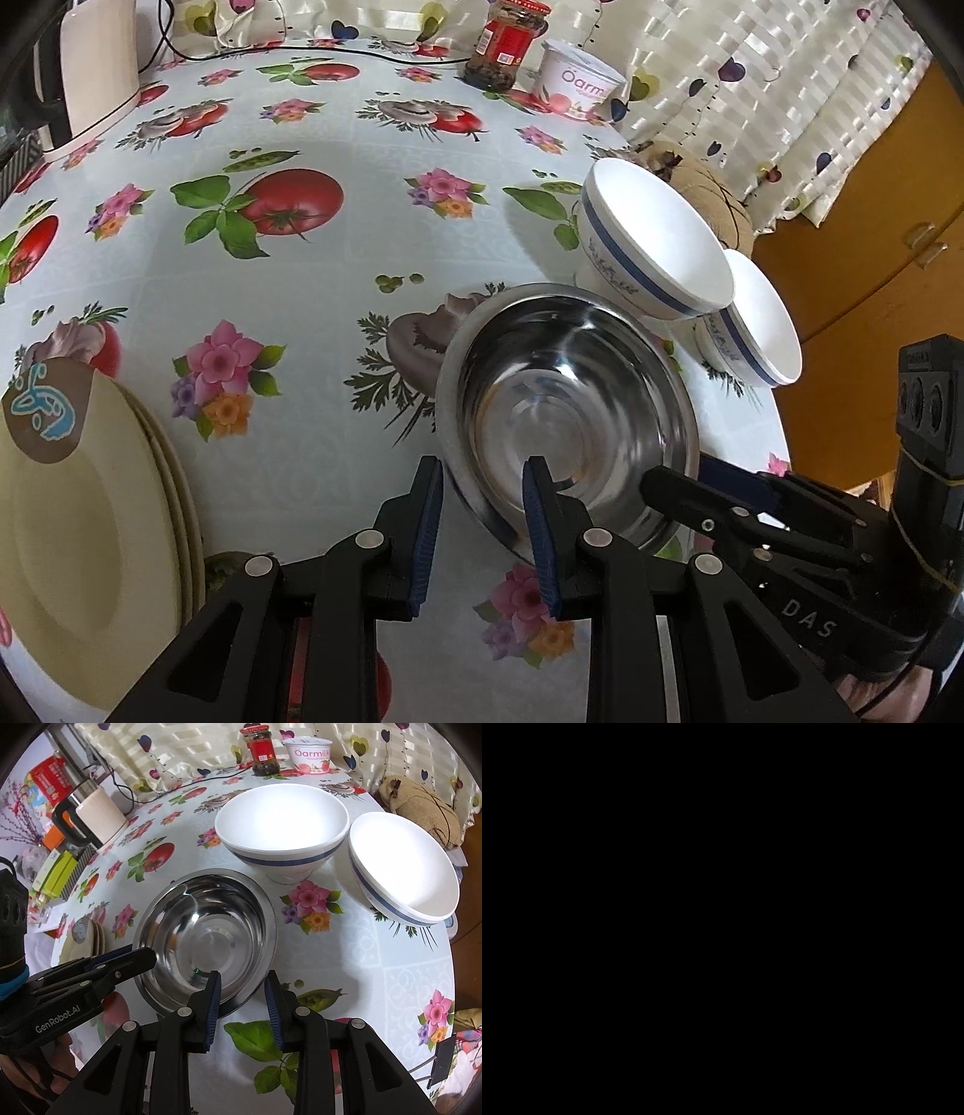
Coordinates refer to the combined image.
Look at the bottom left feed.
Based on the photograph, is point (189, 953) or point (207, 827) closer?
point (189, 953)

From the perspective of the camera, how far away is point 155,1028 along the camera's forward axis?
6.8cm

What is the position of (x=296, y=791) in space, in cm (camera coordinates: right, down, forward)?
(5.5, -13.3, 14.0)

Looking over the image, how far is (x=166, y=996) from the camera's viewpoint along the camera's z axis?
14.2 centimetres

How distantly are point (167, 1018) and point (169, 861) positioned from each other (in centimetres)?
24.3

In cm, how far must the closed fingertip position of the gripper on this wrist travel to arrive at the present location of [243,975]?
1.5

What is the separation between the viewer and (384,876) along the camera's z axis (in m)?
0.091

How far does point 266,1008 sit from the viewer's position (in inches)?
5.32

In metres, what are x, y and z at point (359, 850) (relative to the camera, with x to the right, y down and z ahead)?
(0.084, -0.055, 0.103)

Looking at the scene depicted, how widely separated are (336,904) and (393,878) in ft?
0.218

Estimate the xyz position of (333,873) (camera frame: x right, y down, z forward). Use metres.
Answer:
(0.094, -0.055, 0.167)

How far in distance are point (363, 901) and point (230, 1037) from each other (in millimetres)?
168

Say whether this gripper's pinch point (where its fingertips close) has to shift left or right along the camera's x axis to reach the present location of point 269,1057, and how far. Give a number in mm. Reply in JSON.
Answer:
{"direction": "right", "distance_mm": 21}

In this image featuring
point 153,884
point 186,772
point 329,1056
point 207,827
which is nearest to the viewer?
point 329,1056

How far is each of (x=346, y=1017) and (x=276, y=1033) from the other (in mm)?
76

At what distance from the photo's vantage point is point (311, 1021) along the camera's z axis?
69mm

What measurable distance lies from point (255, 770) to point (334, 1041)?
1.609 ft

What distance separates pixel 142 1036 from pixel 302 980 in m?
0.118

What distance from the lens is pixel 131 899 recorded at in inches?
9.64

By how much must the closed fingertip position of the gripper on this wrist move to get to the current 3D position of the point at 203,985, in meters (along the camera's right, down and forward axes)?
(-0.033, 0.013, 0.023)

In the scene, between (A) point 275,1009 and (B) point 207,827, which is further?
(B) point 207,827

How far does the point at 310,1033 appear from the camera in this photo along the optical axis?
0.202 ft

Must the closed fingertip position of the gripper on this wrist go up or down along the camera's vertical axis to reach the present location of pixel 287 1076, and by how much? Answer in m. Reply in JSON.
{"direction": "down", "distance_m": 0.079}

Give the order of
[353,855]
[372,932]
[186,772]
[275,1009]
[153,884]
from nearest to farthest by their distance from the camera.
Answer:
[275,1009] < [353,855] < [372,932] < [153,884] < [186,772]

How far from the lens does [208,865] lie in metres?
0.221

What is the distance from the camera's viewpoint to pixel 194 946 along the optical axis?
0.172 meters

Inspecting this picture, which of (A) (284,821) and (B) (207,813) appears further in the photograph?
(B) (207,813)
